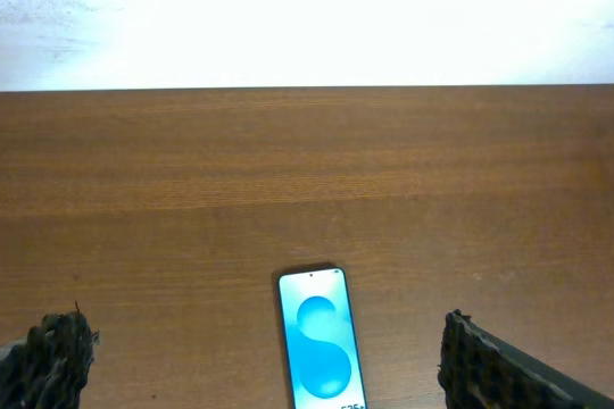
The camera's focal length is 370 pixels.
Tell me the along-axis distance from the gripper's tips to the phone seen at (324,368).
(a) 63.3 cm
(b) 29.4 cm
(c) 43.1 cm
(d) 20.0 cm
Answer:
(d) 20.0 cm
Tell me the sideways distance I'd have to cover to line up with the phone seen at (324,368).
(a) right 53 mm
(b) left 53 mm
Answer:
(a) right 53 mm
